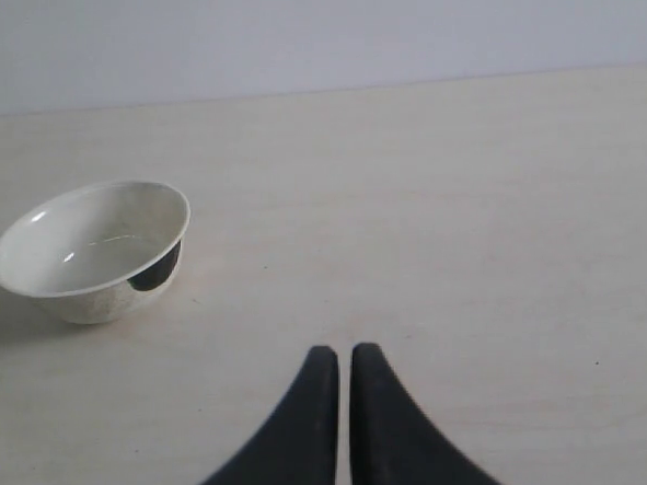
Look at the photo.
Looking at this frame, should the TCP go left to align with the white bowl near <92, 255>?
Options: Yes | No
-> Yes
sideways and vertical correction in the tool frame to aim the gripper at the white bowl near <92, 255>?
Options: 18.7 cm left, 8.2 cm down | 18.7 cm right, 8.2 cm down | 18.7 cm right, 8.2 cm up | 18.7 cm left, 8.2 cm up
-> 18.7 cm left, 8.2 cm down
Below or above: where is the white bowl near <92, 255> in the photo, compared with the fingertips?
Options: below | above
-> above
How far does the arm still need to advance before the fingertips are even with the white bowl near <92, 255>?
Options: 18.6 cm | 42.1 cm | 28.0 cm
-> 28.0 cm
